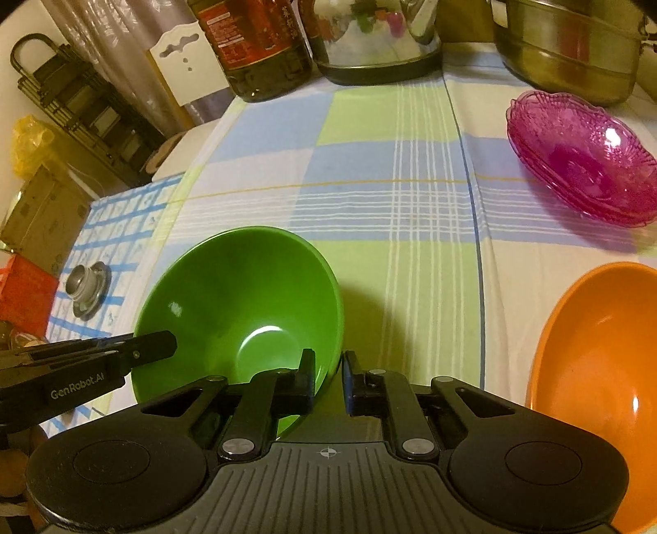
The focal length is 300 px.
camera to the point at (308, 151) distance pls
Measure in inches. 14.3 inches.
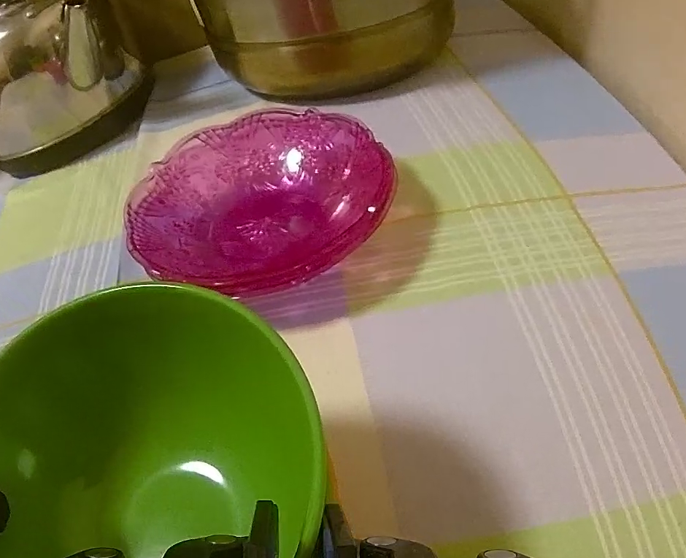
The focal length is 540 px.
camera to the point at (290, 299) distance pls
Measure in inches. 14.1 inches.
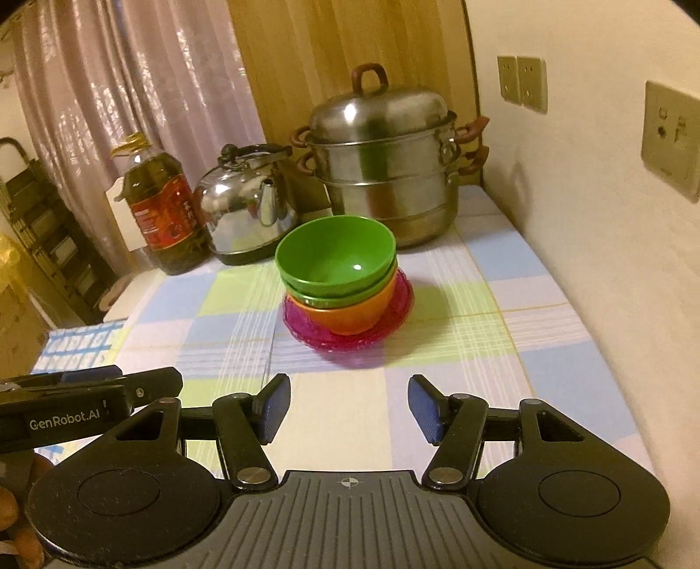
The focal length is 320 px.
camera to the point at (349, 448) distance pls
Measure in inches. 13.5 inches.
